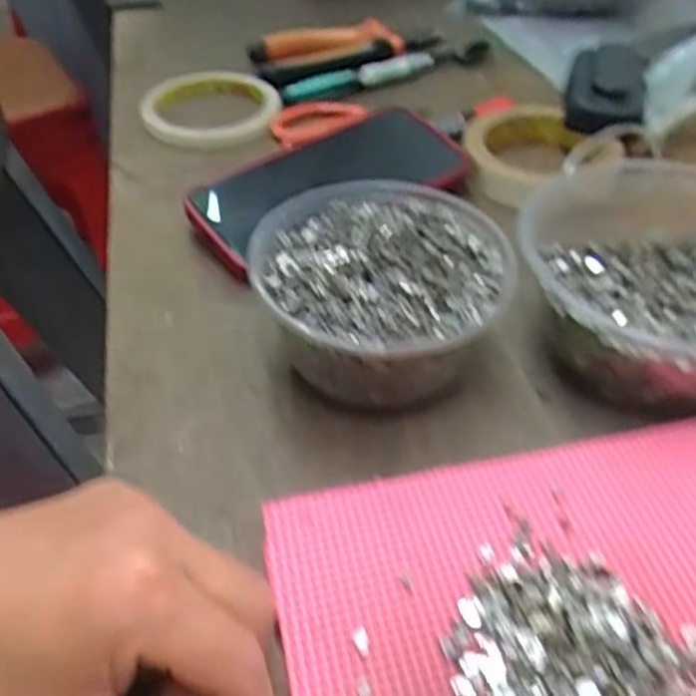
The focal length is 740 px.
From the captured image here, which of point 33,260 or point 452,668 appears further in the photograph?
point 33,260

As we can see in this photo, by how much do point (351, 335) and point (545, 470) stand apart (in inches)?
3.76

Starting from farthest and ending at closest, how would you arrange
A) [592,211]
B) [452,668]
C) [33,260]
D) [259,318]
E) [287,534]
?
[33,260]
[592,211]
[259,318]
[287,534]
[452,668]

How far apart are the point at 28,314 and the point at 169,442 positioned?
25.35 inches

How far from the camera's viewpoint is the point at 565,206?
445 mm

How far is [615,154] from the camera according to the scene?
459 mm

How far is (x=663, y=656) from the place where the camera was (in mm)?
239

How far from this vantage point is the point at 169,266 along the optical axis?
1.371ft

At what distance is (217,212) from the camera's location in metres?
0.444

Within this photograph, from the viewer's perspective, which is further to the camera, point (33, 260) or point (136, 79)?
point (33, 260)

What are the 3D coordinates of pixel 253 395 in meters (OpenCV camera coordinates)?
(-0.044, 0.022, 0.346)

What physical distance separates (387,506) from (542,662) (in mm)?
80

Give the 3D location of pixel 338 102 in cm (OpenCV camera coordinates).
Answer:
(-0.7, -17.5, 52.6)

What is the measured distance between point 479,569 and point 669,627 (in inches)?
2.56

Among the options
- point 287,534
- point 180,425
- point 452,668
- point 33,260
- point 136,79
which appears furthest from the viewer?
point 33,260

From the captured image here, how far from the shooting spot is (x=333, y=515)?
28.4cm

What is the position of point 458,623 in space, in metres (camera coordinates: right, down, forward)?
(0.037, 0.093, 0.249)

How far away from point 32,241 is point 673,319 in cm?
63.1

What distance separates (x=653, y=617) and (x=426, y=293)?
5.72 inches

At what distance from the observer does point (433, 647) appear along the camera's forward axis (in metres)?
0.244

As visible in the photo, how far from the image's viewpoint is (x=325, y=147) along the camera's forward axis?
1.524 feet

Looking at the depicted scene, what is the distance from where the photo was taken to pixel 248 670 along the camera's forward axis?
8.44 inches

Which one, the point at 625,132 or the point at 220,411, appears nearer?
the point at 220,411
